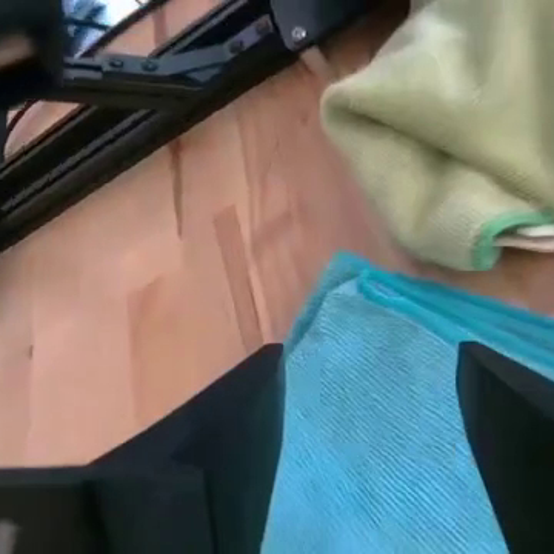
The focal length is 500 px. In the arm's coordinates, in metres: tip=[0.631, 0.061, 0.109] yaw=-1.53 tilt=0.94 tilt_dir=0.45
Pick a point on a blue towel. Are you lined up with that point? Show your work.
Blue towel: pixel (379, 493)
Spot straight below the gripper: (480, 432)
Error right in the image: about -0.041 m
Error up in the image: about -0.020 m
Image right, in the arm's axes = (cos(yaw), sin(yaw)) = (cos(-1.53), sin(-1.53)) = (0.041, -0.999)
Image up, in the arm's axes = (-sin(yaw), cos(yaw)) = (0.999, 0.041)
Move = error right * image right + error up * image up = -0.041 * (0.041, -0.999) + (-0.020) * (0.999, 0.041) = (-0.022, 0.040) m
New position = tip + move = (0.631, 0.061) + (-0.022, 0.040) = (0.609, 0.101) m
Length of the move = sqrt((-0.022)^2 + 0.040^2) = 0.046 m
Lined up (within 0.02 m)? 0.046 >= 0.02, so no
